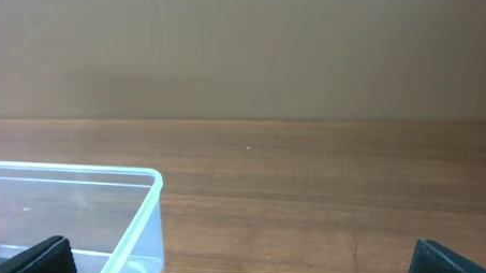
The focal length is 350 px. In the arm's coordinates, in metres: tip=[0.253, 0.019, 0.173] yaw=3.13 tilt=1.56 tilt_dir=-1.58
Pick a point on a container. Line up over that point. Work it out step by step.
Container: at (4, 203)
Where the gripper would land: below the image
Offset right in the image ≈ -0.246 m
Offset up in the image ≈ 0.209 m
Image right, in the arm's axes = (cos(yaw), sin(yaw)) = (cos(3.13), sin(3.13)) = (-1.000, 0.012)
Image up, in the arm's axes = (-sin(yaw), cos(yaw)) = (-0.012, -1.000)
Move = offset right * image right + offset up * image up = -0.246 * (-1.000, 0.012) + 0.209 * (-0.012, -1.000) = (0.243, -0.212) m
Target = tip + move = (0.253, 0.019) + (0.243, -0.212) = (0.496, -0.193) m
Distance to move = sqrt(0.243^2 + (-0.212)^2) = 0.322 m
Lined up to begin with (within 0.02 m)? 0.322 >= 0.02, so no
